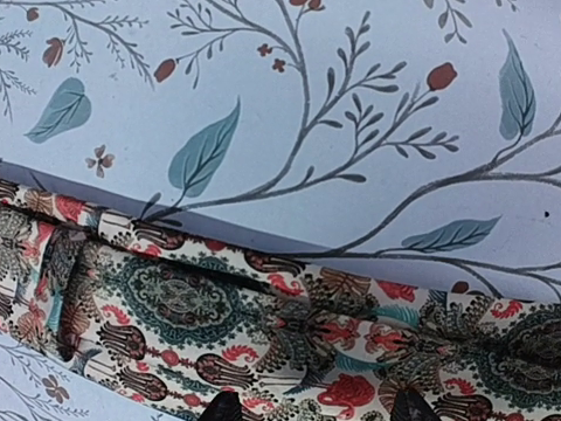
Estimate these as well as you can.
gripper centering move for the printed fabric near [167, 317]	Left: 0.05 meters / up: 0.01 meters
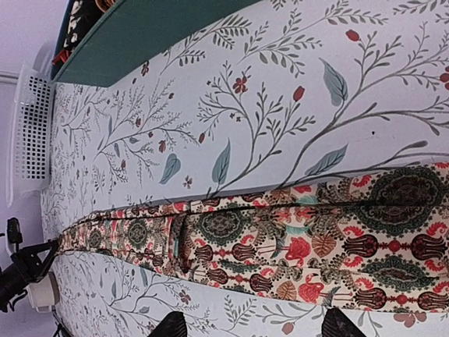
gripper centering move for the green tray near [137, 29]	Left: 0.09 meters / up: 0.13 meters
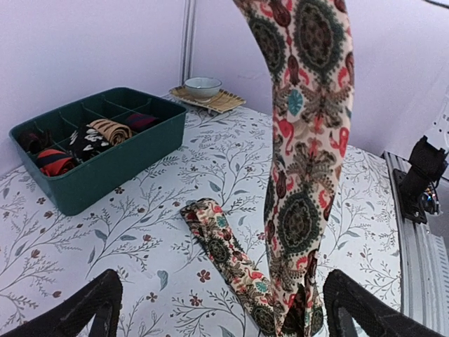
gripper centering move for the printed fabric near [303, 35]	Right: 0.04 meters / up: 0.10 meters
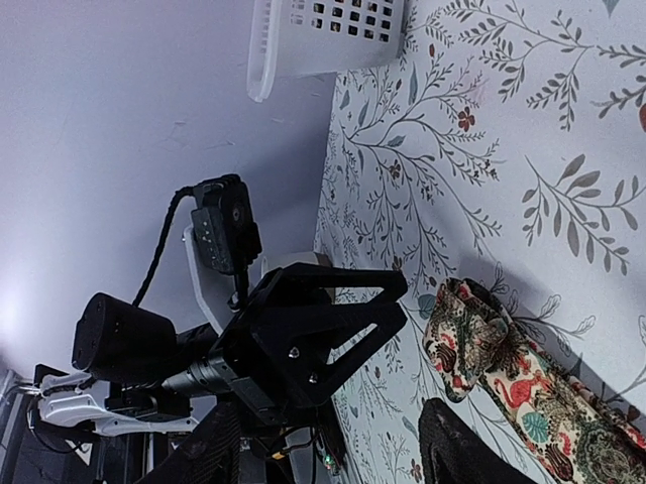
gripper centering move for the printed fabric near [586, 444]	Right: 0.09 meters / down: 0.02 meters
